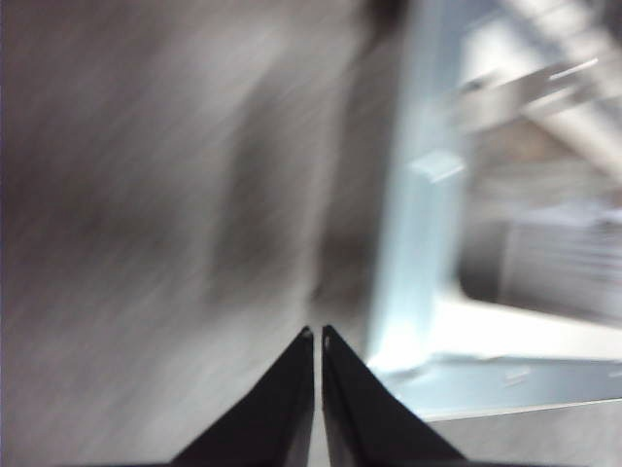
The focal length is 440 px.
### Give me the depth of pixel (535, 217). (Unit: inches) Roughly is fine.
Approximately 11 in.

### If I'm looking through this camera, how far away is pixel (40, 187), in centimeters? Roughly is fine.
12 cm, roughly.

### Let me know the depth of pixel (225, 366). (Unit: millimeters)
It's 152 mm away.

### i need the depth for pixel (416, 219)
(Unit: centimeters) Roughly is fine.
The depth is 14 cm.

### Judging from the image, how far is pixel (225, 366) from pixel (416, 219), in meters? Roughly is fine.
Around 0.08 m.

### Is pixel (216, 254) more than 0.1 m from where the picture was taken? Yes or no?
yes

